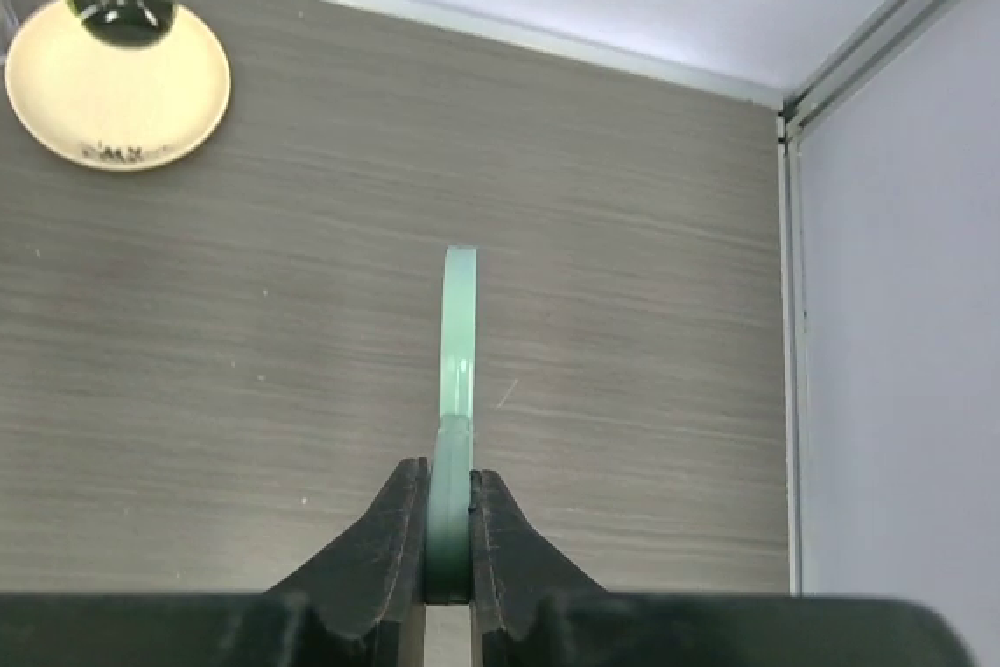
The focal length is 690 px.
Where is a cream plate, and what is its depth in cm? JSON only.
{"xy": [118, 76], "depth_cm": 50.4}
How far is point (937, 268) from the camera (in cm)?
49.3
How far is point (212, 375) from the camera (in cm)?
47.2
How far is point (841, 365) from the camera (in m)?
0.566
